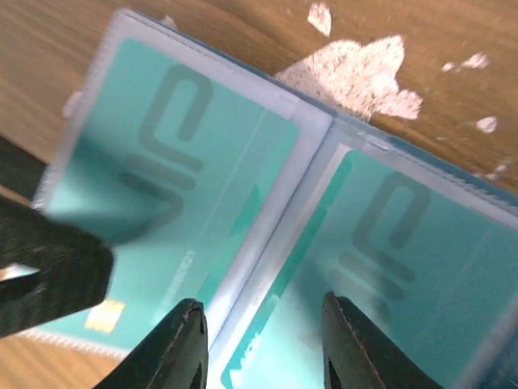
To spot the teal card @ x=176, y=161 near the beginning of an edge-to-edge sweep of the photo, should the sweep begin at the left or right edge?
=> Left.
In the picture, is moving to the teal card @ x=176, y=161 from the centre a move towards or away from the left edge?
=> Towards.
